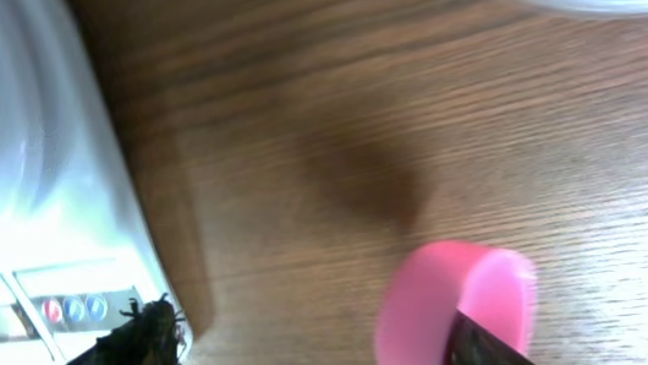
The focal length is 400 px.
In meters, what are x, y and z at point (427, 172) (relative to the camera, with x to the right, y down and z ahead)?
(0.038, -0.004, 0.149)

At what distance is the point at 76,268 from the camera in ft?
0.569

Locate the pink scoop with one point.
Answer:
[449,308]

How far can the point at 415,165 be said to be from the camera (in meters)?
0.149

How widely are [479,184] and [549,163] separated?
2.3cm

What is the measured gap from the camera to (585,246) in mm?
143

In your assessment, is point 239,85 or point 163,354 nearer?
point 163,354

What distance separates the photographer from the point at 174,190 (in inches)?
6.91

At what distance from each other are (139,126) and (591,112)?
6.79 inches

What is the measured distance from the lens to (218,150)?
0.166 meters

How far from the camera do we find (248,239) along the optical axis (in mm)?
174

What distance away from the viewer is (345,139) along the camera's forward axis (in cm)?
15.2

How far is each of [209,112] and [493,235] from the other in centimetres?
12.1

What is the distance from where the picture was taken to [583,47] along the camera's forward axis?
12.8cm

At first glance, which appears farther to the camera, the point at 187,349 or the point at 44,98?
the point at 187,349

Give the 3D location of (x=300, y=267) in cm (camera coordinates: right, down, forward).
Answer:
(-1.1, 3.7, 17.2)

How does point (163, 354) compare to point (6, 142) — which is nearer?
point (163, 354)

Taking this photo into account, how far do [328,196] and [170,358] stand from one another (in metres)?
0.085
